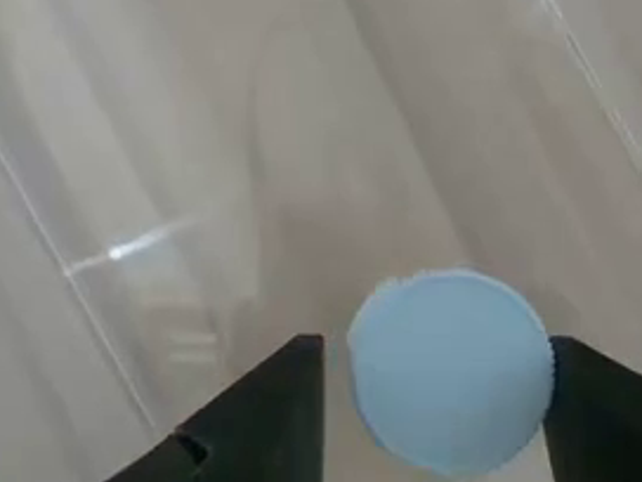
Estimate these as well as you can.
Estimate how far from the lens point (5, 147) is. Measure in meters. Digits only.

0.168

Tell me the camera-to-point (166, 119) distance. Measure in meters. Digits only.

0.167

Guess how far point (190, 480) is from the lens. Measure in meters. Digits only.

0.066

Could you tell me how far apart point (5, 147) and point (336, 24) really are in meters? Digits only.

0.076

